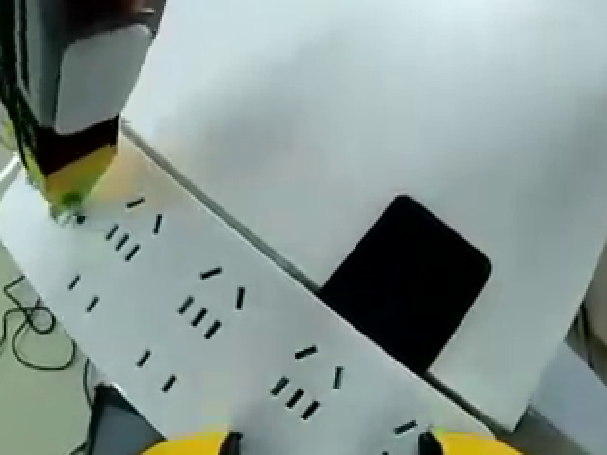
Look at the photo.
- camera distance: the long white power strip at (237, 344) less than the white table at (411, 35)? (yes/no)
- Yes.
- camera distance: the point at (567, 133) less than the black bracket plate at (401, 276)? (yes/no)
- No.
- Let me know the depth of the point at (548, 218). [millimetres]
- Estimated at 162 millimetres.
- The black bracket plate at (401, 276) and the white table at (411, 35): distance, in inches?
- Close to 5.2 inches.
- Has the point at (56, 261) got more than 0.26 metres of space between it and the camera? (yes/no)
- No.
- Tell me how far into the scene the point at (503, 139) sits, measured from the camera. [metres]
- It's about 0.175 metres away.
